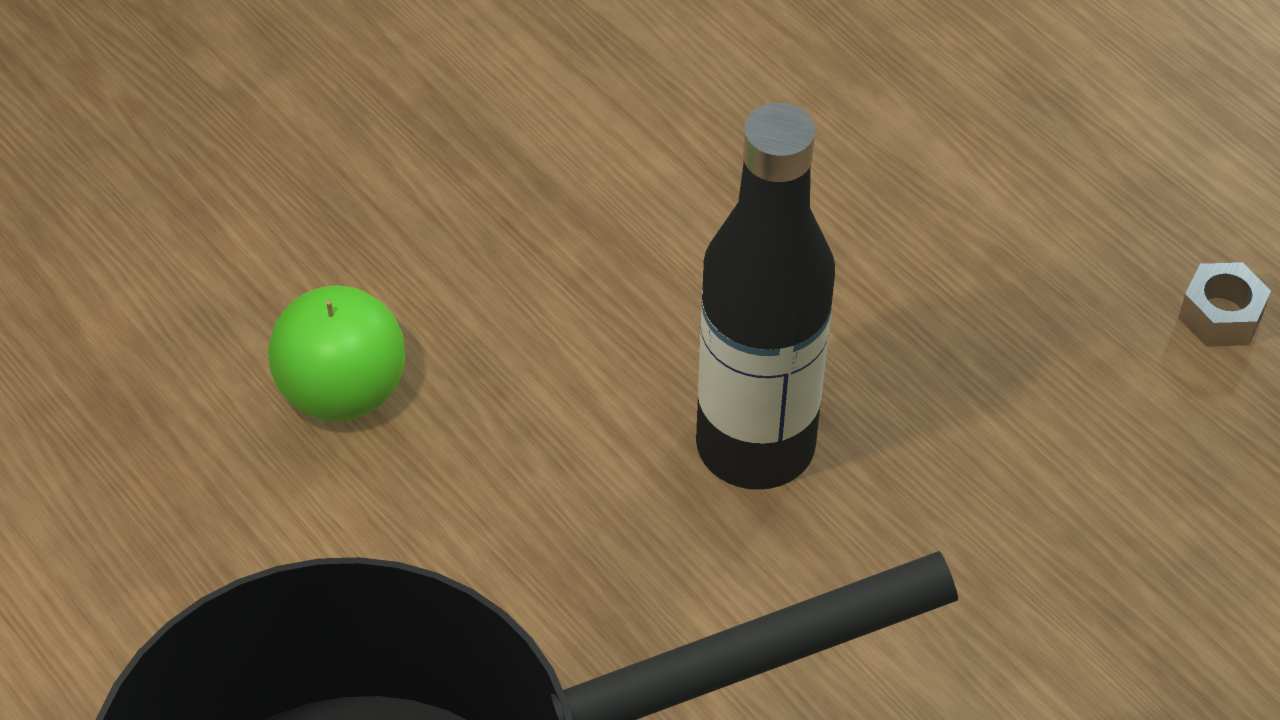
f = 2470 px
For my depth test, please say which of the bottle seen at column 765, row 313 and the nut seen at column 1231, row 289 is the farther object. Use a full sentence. Of the bottle seen at column 765, row 313 and the nut seen at column 1231, row 289, the one with the larger depth is the nut.
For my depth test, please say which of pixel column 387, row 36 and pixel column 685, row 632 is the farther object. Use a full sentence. Of pixel column 387, row 36 and pixel column 685, row 632, the one with the larger depth is pixel column 387, row 36.
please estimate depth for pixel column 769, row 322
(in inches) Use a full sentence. Pixel column 769, row 322 lies at roughly 43.6 inches from the camera.
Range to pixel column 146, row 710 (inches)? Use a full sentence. The picture puts pixel column 146, row 710 at a depth of 41.4 inches.
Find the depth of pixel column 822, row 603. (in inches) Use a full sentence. Pixel column 822, row 603 has a depth from the camera of 40.2 inches.
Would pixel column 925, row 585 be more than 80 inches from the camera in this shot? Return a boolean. false
